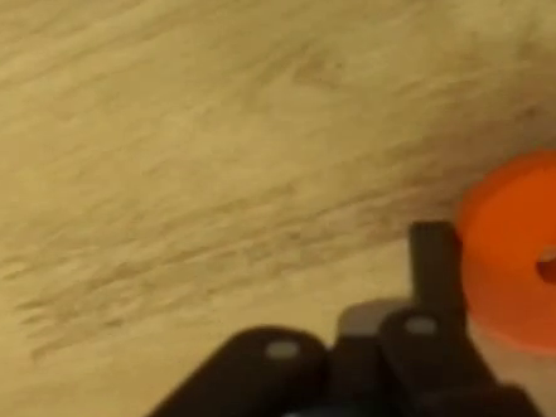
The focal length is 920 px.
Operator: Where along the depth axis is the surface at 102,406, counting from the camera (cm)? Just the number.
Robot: 19.7
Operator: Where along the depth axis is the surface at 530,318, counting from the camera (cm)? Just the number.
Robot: 16.0
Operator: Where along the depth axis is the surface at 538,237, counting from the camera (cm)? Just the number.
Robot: 15.5
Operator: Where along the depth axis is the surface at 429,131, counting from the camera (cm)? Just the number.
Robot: 17.5
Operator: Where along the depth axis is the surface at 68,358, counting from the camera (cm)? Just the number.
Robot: 19.4
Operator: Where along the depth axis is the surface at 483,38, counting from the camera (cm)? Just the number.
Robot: 16.9
